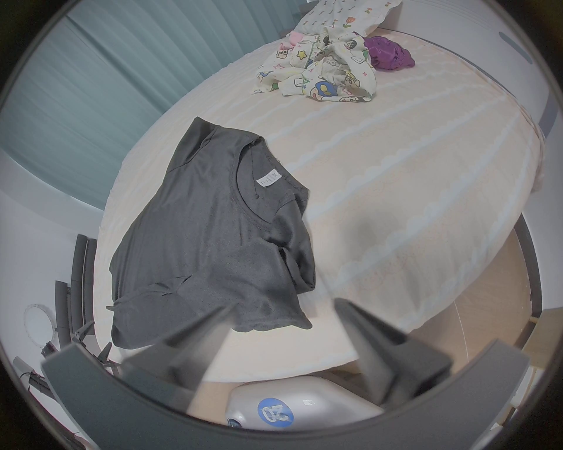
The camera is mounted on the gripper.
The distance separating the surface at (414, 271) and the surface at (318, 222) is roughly 11.3 centimetres.
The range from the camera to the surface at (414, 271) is 11.5 centimetres.
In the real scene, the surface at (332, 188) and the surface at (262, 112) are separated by 24.1 centimetres, point to point.
